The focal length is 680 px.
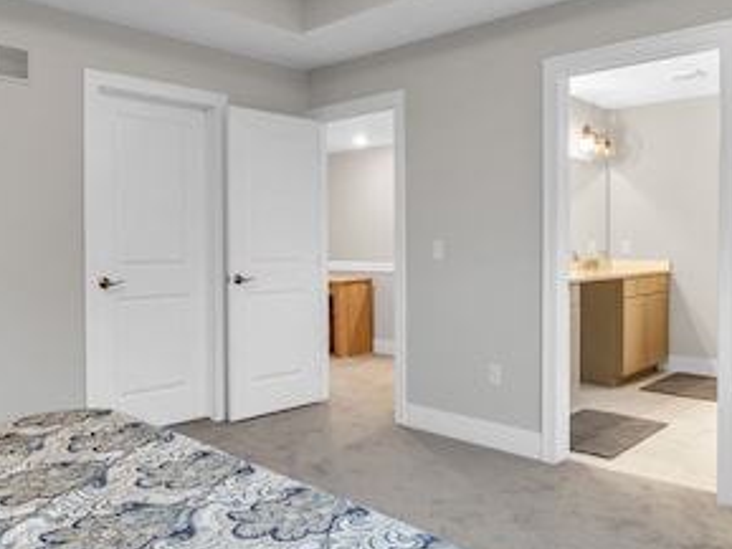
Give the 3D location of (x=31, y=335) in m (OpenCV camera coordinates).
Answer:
(-1.67, 0.30, 3.33)

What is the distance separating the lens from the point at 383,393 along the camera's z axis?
5.02 meters

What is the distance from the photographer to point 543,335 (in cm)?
351

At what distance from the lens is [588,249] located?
20.3 feet

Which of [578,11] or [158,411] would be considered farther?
[158,411]

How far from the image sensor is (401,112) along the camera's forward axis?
4089 millimetres

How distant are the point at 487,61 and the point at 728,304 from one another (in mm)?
1742

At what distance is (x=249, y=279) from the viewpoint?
4208mm

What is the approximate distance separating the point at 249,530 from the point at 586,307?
4.44 metres

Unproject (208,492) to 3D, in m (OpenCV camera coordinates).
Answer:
(-0.34, 0.47, 1.45)

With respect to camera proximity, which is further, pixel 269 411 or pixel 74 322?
pixel 269 411

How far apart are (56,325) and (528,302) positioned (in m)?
2.44

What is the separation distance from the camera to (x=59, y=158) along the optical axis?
3408 millimetres

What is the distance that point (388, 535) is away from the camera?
1227 mm

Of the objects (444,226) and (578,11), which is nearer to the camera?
(578,11)

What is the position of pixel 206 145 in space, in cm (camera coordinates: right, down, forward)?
(-100, -80, 417)

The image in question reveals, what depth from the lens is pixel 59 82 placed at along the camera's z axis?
3396 mm

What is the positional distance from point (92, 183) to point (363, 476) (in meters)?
2.07

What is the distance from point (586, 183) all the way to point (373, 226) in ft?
7.28

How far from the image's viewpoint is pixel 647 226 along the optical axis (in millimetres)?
6135

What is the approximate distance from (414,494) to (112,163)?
2362 millimetres
